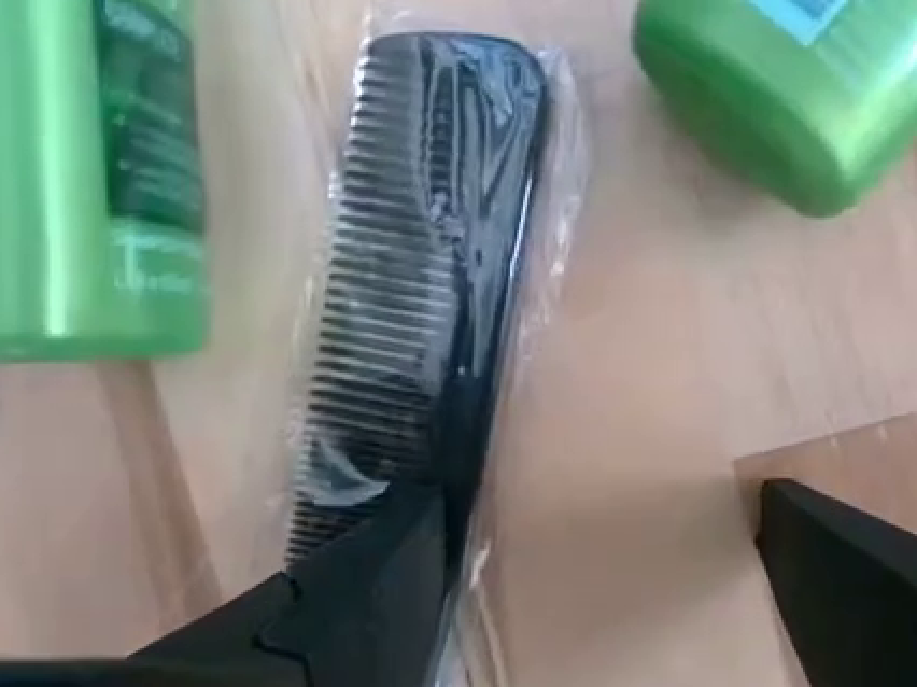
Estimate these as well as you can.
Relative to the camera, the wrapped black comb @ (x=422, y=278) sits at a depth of 3 inches.
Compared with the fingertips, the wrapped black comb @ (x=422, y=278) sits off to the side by 1 inch left.
